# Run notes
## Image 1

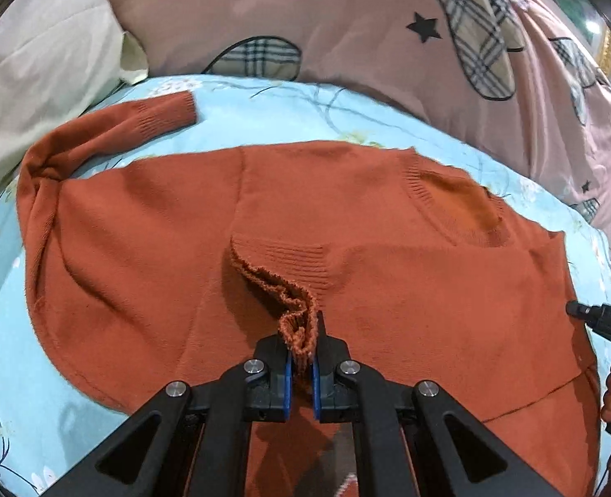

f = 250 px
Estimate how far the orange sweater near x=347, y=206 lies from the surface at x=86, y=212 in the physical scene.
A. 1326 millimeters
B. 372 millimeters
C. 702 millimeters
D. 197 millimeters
D.
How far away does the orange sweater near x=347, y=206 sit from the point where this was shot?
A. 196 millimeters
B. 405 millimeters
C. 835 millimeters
A.
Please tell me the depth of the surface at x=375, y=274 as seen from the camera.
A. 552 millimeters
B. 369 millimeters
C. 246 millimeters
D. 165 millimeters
D.
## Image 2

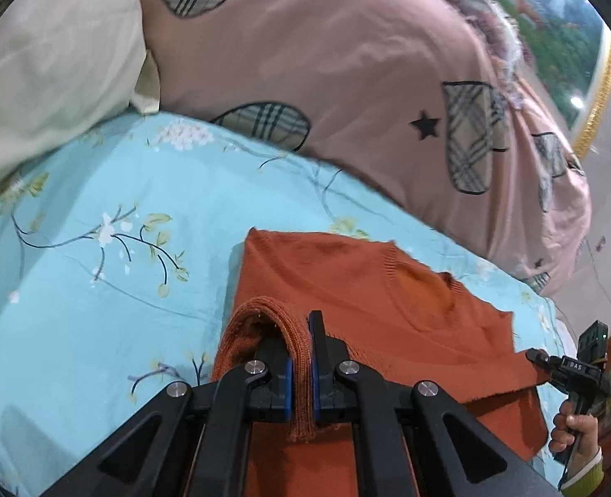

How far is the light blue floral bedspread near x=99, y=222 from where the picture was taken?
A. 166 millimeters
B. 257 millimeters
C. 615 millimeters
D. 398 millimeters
A.
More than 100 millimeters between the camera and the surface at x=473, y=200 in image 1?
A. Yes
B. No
A.
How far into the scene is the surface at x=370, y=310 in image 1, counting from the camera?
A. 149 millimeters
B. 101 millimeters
A.
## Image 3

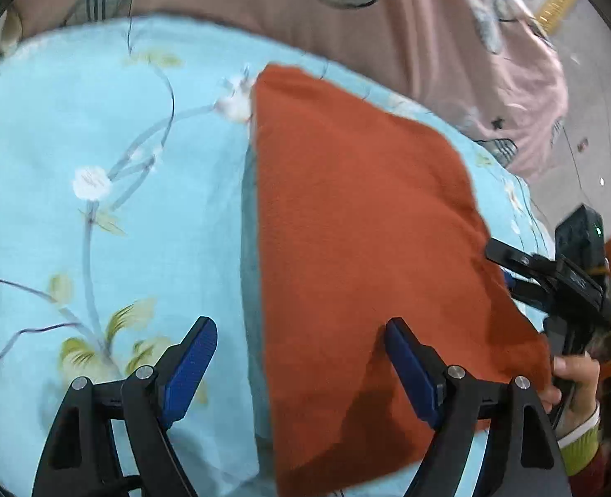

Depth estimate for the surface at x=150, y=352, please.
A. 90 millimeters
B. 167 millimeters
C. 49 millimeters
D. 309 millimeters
A.
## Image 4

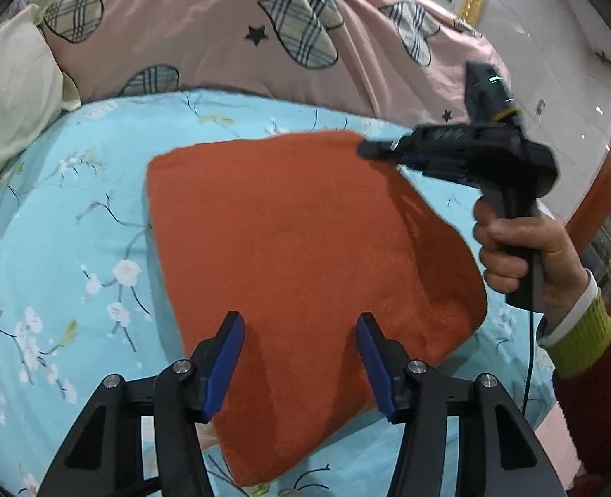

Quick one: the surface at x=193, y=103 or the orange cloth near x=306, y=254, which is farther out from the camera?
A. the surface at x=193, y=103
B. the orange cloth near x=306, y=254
A.
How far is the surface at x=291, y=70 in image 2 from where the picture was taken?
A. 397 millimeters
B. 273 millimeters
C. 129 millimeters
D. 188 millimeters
B.
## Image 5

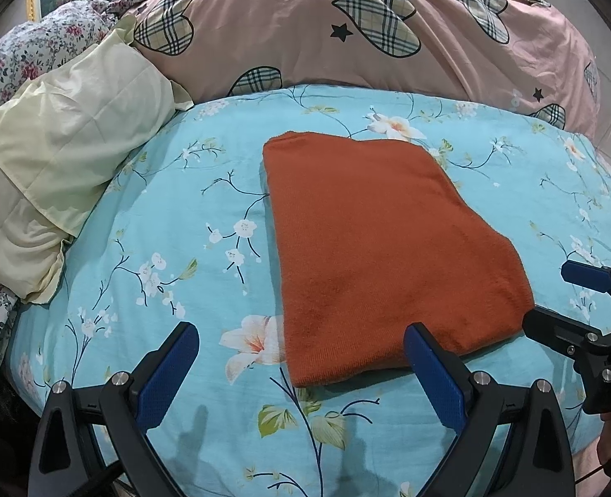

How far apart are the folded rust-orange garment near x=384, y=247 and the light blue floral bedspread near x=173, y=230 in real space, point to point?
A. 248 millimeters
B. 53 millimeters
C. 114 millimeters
A.
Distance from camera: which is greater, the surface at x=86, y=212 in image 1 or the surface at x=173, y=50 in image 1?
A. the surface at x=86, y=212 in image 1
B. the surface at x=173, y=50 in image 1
B.
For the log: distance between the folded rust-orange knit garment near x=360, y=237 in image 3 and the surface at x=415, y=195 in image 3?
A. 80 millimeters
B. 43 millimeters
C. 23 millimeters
A.
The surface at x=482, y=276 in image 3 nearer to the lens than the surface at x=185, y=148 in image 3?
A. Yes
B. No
B.
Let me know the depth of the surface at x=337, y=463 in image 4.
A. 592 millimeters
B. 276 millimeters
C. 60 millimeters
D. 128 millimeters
D.
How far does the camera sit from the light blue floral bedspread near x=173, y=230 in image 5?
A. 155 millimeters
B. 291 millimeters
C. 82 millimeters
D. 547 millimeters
B.
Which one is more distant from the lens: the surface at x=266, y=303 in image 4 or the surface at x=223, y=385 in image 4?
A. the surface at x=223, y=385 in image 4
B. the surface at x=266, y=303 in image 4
B.
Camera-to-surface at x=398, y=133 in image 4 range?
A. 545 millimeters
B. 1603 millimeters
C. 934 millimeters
A.
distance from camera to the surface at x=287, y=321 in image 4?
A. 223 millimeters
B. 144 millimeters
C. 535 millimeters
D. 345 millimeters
B.
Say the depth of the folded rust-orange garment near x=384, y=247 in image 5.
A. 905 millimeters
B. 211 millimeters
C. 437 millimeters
B.
